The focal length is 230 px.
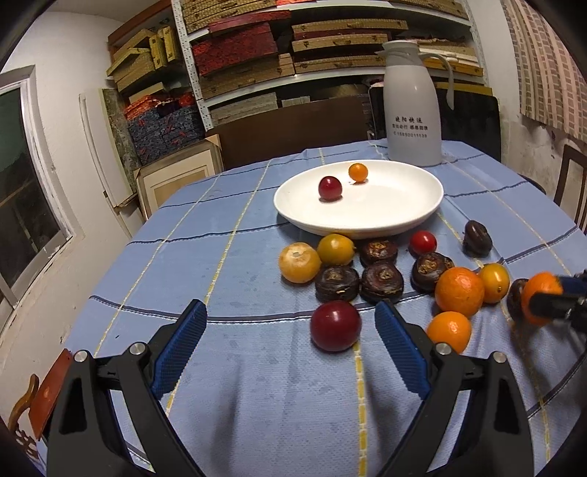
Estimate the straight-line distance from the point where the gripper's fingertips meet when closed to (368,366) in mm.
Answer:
84

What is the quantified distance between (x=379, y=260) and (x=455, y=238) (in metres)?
0.118

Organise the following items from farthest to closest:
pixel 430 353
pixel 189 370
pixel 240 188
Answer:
pixel 240 188
pixel 189 370
pixel 430 353

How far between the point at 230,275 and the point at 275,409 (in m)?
0.171

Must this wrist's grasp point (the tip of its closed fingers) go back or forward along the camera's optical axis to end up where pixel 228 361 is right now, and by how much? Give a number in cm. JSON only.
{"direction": "forward", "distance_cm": 4.1}

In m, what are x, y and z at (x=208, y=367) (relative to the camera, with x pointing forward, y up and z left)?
(0.170, -0.112, 0.073)

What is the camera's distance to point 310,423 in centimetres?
11.7

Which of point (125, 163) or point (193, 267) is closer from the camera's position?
point (193, 267)

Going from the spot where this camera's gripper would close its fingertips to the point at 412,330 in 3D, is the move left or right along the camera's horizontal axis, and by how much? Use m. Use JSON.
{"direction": "right", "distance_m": 0.052}

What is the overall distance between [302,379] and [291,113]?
122.2 centimetres

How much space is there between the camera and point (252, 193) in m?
0.472

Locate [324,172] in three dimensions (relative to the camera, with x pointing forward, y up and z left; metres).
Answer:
(0.415, 0.132, -0.065)

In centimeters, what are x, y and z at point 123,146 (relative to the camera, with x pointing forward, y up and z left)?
(111.5, 64.5, 112.7)

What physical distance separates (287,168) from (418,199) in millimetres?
357

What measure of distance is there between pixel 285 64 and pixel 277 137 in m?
0.429

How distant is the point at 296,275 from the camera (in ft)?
0.711

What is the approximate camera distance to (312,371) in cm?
15.2

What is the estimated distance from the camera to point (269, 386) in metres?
0.147

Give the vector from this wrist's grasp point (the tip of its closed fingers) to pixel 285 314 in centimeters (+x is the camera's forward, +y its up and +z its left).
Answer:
(7.4, -3.3, 0.4)

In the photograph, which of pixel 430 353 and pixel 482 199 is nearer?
pixel 430 353

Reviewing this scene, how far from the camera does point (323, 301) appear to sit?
207 millimetres

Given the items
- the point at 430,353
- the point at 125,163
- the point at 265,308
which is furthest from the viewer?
the point at 125,163

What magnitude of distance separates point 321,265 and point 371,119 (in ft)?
3.862

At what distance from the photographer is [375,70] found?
36.39 inches

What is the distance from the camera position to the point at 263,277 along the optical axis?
0.832ft

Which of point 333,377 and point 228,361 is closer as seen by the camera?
point 333,377

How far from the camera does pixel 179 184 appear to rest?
3.959 ft
